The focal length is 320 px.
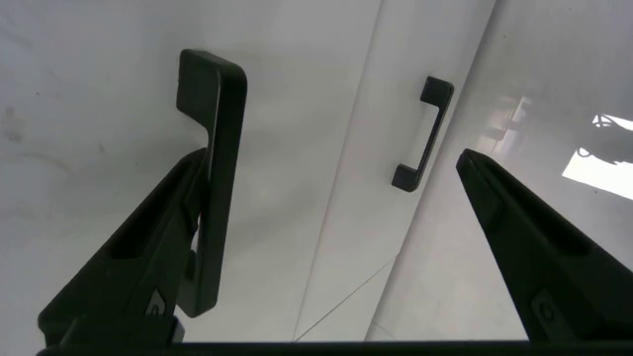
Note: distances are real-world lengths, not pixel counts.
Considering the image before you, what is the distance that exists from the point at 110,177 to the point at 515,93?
17.68 inches

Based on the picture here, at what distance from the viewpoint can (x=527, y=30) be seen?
384 mm

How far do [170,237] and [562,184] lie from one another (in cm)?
45.2

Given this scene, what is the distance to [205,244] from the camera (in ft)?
0.38

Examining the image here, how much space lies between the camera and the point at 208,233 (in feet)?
0.38

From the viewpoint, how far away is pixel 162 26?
0.09m

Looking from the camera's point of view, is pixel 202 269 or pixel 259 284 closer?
pixel 202 269

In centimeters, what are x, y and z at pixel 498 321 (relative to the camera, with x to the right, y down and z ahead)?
(26.1, 19.8, 46.8)

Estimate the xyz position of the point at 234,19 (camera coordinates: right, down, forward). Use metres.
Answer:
(-0.028, -0.056, 0.110)

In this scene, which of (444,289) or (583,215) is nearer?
(583,215)

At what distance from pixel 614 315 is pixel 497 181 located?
0.05m

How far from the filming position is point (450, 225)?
0.48 m

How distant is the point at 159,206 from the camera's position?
0.09 m

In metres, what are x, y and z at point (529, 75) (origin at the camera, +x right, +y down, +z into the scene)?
(0.255, -0.132, 0.391)

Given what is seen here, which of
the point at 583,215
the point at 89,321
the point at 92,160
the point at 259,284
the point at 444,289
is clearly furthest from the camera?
the point at 444,289

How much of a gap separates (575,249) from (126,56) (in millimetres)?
128

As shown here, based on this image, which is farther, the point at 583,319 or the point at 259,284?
the point at 259,284

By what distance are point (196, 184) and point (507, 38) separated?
1.436 feet

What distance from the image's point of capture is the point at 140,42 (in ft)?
0.28

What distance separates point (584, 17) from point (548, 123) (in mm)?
115

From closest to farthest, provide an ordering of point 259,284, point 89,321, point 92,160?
point 89,321 → point 92,160 → point 259,284

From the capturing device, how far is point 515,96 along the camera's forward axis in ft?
1.32

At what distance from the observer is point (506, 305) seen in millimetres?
458
